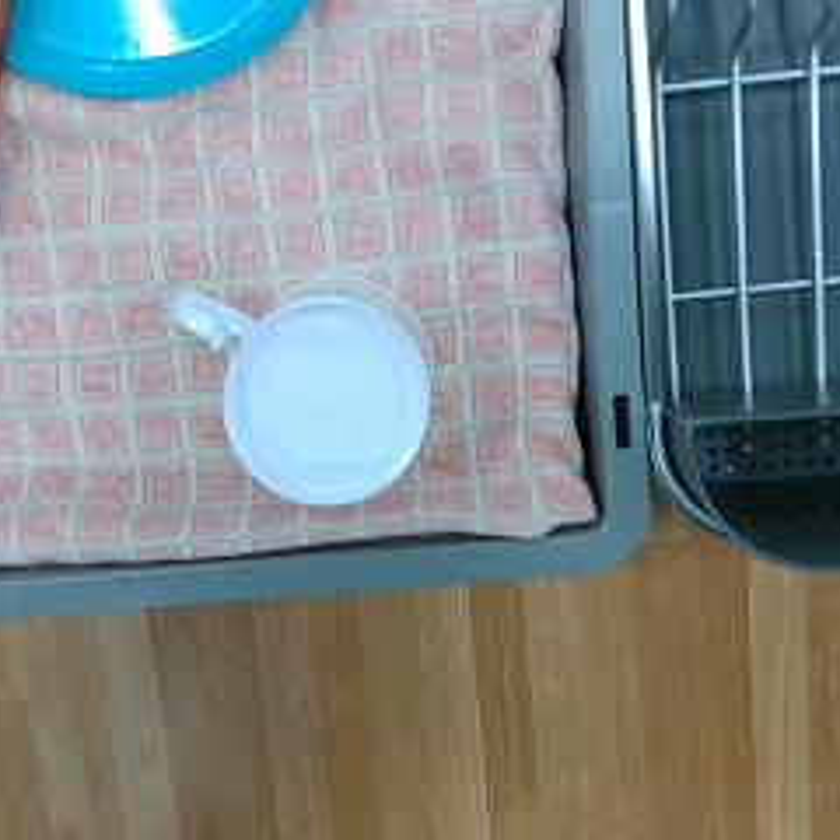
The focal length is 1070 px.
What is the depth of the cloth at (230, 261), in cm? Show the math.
Actual size ≈ 17.8 cm
Opposite edges: (219, 81), (249, 552)
Apparent size = √((249 - 219)² + (552 - 81)²) = 472 px
Distance = focal length × actual size / apparent size = 1070 × 17.8 / 472 = 40.4 cm
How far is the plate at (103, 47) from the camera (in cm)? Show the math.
Actual size ≈ 9.3 cm
Opposite edges: (8, 49), (260, 49)
Apparent size = 260 - 8 = 252 px
Distance = focal length × actual size / apparent size = 1070 × 9.3 / 252 = 39.5 cm
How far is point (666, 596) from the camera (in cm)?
52.5
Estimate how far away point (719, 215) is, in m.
0.458
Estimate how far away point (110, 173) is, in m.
0.413
